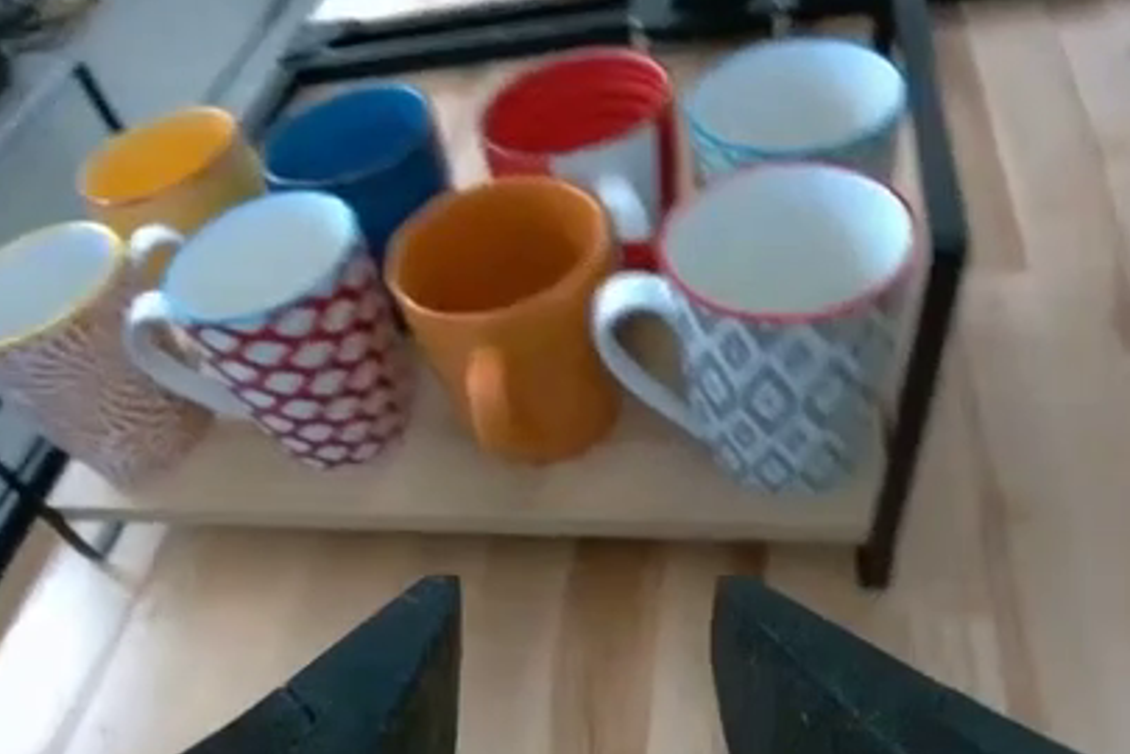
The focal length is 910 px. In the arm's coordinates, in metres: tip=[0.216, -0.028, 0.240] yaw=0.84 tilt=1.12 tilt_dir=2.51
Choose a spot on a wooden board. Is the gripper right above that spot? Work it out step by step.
Wooden board: pixel (458, 490)
Going straight down, the gripper lands: below the image
Error right in the image ≈ -0.082 m
Error up in the image ≈ 0.213 m
Image right, in the arm's axes = (cos(yaw), sin(yaw)) = (cos(0.84), sin(0.84)) = (0.667, 0.745)
Image up, in the arm's axes = (-sin(yaw), cos(yaw)) = (-0.745, 0.667)
Move = error right × image right + error up × image up = -0.082 × (0.667, 0.745) + 0.213 × (-0.745, 0.667) = (-0.213, 0.081) m
Target = tip + move = (0.216, -0.028) + (-0.213, 0.081) = (0.003, 0.053) m
Distance to move = √((-0.213)² + 0.081²) = 0.228 m
Lined up (within 0.02 m)? 0.228 ≥ 0.02, so no
